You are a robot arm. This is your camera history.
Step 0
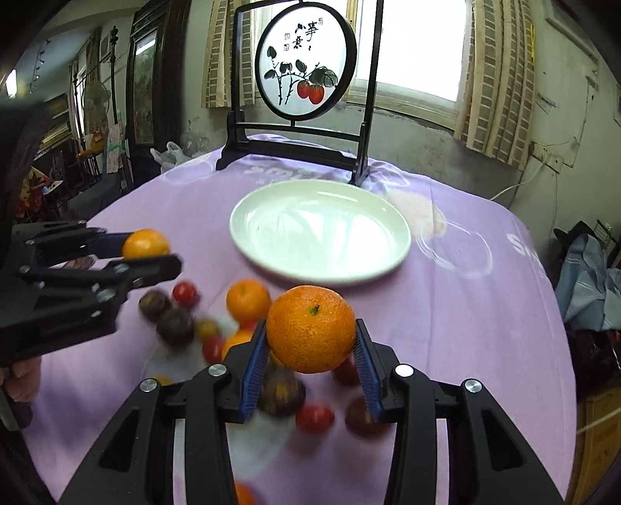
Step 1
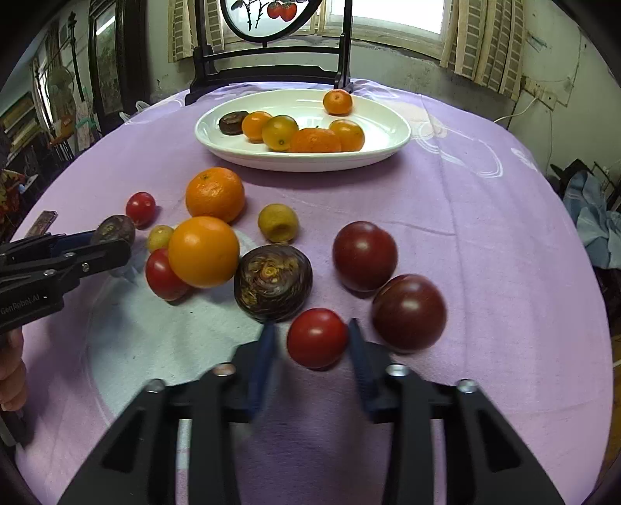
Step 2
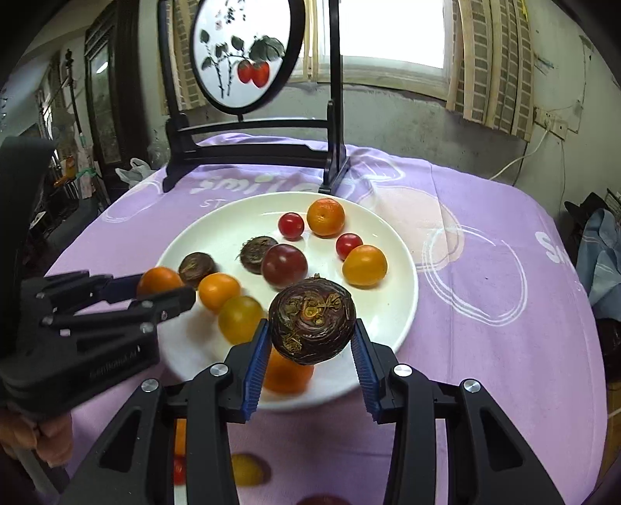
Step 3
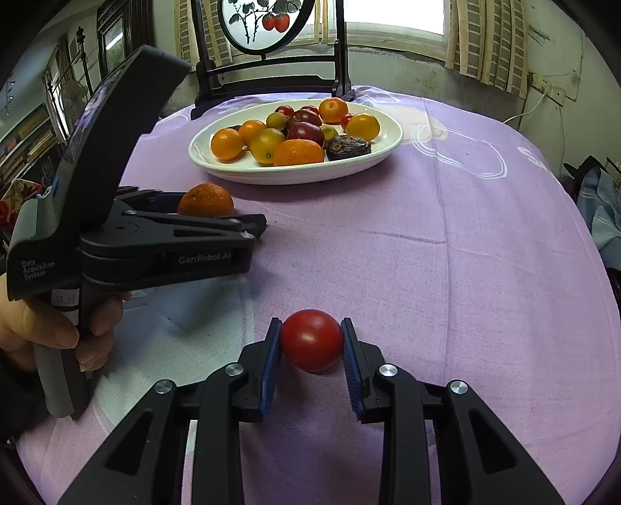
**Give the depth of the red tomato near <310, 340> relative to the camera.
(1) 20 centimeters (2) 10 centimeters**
(2)

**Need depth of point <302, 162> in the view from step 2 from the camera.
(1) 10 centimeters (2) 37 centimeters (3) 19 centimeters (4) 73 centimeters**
(2)

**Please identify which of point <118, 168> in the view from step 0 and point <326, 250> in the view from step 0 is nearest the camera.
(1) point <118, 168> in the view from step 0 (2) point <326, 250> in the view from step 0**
(2)

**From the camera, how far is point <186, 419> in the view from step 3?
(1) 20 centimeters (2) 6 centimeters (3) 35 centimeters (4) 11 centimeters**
(2)

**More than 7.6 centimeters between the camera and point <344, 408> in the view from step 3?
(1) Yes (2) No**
(1)

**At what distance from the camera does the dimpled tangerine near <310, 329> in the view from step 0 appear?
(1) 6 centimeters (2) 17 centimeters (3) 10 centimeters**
(3)

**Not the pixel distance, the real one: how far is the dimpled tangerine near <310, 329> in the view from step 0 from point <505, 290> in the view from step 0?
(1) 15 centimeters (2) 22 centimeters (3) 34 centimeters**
(3)

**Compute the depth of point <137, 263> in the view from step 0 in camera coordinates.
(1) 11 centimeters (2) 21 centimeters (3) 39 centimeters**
(1)

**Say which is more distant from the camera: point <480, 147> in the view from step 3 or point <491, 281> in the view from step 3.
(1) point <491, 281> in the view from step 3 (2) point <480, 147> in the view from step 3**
(2)

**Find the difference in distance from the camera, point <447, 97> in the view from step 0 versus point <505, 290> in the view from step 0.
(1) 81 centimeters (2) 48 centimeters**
(2)

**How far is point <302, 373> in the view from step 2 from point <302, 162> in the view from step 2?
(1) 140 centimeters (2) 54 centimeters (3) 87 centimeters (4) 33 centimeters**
(4)

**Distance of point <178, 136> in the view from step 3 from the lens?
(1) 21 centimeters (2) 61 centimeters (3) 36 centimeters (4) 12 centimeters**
(3)

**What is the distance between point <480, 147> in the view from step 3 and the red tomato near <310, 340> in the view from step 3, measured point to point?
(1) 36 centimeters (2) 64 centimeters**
(1)

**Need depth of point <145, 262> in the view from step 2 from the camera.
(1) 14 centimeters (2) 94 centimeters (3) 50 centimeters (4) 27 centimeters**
(4)

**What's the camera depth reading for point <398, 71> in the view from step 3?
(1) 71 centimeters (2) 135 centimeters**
(1)

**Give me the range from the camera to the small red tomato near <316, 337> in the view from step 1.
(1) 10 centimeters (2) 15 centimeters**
(1)

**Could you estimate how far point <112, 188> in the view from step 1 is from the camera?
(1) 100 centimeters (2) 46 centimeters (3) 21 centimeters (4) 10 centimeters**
(3)

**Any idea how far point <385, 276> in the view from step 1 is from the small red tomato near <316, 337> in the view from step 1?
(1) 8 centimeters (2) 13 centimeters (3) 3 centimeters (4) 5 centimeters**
(4)

